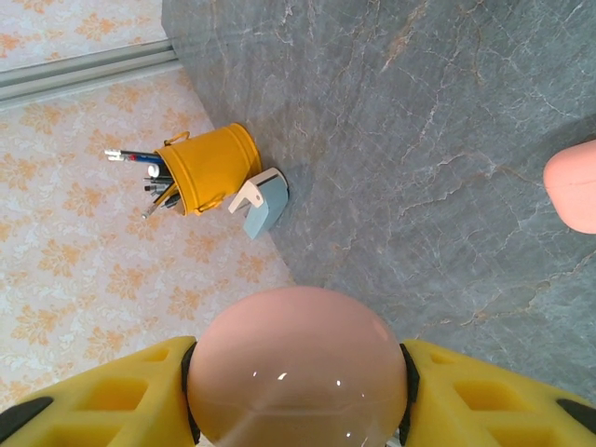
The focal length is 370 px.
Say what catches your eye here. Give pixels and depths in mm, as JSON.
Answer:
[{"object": "case", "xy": [295, 358], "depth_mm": 72}]

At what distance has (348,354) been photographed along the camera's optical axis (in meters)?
0.07

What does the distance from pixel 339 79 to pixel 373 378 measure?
27.4 centimetres

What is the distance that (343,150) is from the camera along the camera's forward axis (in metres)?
0.34

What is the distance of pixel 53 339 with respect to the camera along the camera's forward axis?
1.662ft

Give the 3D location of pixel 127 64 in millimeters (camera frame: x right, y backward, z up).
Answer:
(-293, -606, 262)

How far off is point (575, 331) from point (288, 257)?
15.19 inches

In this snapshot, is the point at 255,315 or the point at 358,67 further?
the point at 358,67

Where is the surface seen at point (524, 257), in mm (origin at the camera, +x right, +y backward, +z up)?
(143, -231, -24)

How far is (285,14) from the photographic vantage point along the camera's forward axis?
12.68 inches

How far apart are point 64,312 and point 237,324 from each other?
559mm

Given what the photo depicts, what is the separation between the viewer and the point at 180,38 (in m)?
0.54

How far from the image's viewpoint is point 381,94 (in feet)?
0.89

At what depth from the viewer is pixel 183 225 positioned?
0.61 metres

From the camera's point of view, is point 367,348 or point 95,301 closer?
point 367,348

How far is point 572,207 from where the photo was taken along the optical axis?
17.6cm

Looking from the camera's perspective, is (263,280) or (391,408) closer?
(391,408)

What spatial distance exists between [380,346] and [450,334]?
0.28m
